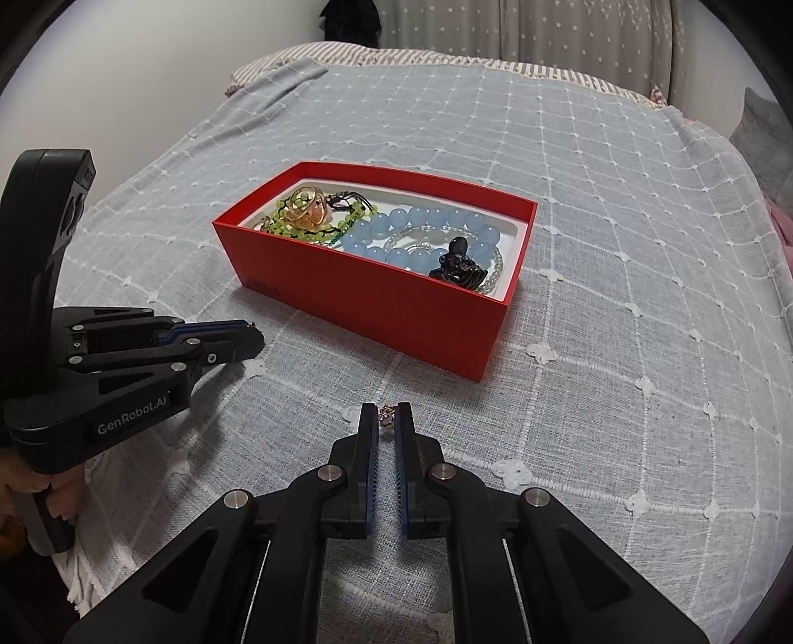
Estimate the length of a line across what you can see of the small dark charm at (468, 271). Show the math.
Physical size: about 2.2 cm
Endpoints: (443, 254), (483, 281)
Size in the image = sqrt((483 - 443)^2 + (281 - 254)^2) = 48 px
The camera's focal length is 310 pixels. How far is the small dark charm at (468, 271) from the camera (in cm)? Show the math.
Depth = focal length * physical size / size in the image = 310 * 2.2 / 48 = 14.2 cm
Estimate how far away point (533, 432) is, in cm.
12.6
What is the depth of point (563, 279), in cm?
18.9
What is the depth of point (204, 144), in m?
0.509
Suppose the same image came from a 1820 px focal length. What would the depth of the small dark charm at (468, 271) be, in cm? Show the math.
Depth = focal length * physical size / size in the image = 1820 * 2.2 / 48 = 83.4 cm
